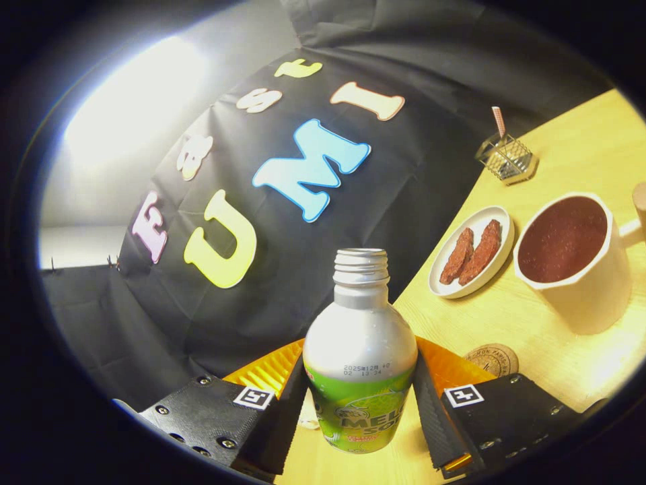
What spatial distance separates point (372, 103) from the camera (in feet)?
2.03

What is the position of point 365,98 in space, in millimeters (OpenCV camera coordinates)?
(123, -605, 627)

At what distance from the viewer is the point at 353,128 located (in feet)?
2.02

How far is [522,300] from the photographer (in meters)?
0.15

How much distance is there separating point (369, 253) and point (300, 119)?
29.56 inches

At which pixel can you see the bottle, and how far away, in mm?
(360, 364), 84 mm

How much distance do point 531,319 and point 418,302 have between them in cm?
24.2

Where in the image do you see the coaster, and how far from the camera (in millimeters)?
(492, 358), 131 millimeters

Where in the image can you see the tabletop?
[570, 349]

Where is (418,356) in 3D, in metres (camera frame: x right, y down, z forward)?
(0.052, 0.074, 0.101)

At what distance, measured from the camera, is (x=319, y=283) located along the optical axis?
59.6cm

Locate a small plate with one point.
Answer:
[454,288]

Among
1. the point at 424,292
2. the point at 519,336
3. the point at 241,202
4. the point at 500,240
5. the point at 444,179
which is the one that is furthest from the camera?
the point at 241,202

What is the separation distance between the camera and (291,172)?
631 mm

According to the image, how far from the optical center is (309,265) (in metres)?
0.60

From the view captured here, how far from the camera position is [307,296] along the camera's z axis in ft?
1.97

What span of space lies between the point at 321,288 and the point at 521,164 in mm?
587

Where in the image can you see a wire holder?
(507, 157)

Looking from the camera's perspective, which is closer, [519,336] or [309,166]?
[519,336]

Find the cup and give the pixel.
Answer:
(586, 269)

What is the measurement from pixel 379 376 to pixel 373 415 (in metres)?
0.04

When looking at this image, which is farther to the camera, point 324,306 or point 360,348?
point 324,306

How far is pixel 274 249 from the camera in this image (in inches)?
24.49
